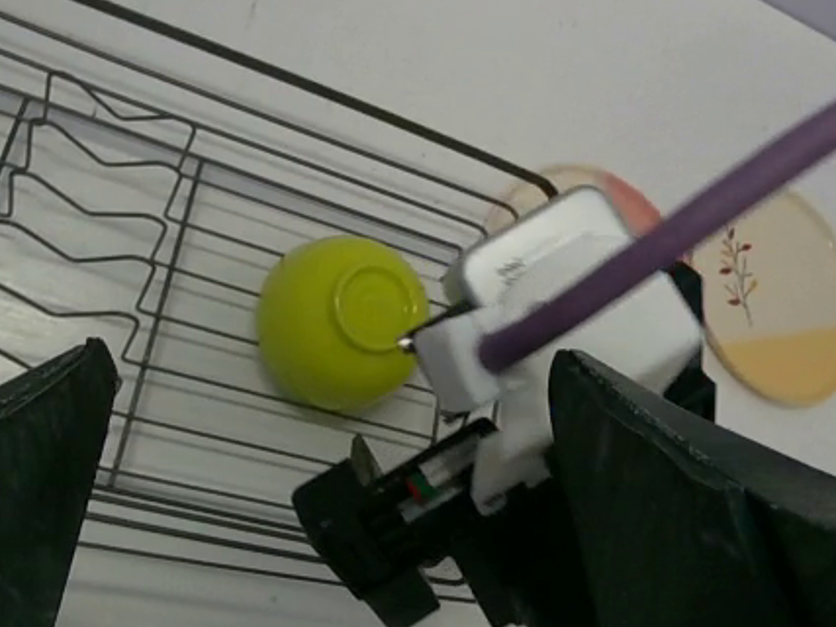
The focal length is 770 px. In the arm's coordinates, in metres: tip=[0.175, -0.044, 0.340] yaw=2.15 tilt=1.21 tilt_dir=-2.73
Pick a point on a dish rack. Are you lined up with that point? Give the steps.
Dish rack: at (6, 167)
Where the gripper would land if lowered straight down: (111, 451)
Error right in the image ~ -0.078 m
Error up in the image ~ 0.164 m
Image right, in the arm's axes = (cos(yaw), sin(yaw)) = (cos(2.15), sin(2.15)) = (-0.547, 0.837)
Image up, in the arm's axes = (-sin(yaw), cos(yaw)) = (-0.837, -0.547)
Move = error right * image right + error up * image up = -0.078 * (-0.547, 0.837) + 0.164 * (-0.837, -0.547) = (-0.095, -0.155) m
New position = tip + move = (0.175, -0.044) + (-0.095, -0.155) = (0.080, -0.199) m
Distance to move = sqrt((-0.095)**2 + (-0.155)**2) = 0.182 m
Lined up (within 0.02 m)? 0.182 >= 0.02, so no
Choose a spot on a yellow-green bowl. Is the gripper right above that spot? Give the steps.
Yellow-green bowl: at (337, 304)
Where the gripper would land if lowered straight down: (111, 451)
Error right in the image ~ 0.104 m
Error up in the image ~ 0.080 m
Image right, in the arm's axes = (cos(yaw), sin(yaw)) = (cos(2.15), sin(2.15)) = (-0.547, 0.837)
Image up, in the arm's axes = (-sin(yaw), cos(yaw)) = (-0.837, -0.547)
Move = error right * image right + error up * image up = 0.104 * (-0.547, 0.837) + 0.080 * (-0.837, -0.547) = (-0.124, 0.043) m
New position = tip + move = (0.175, -0.044) + (-0.124, 0.043) = (0.051, -0.001) m
Distance to move = sqrt((-0.124)**2 + 0.043**2) = 0.131 m
Lined up (within 0.02 m)? 0.131 >= 0.02, so no
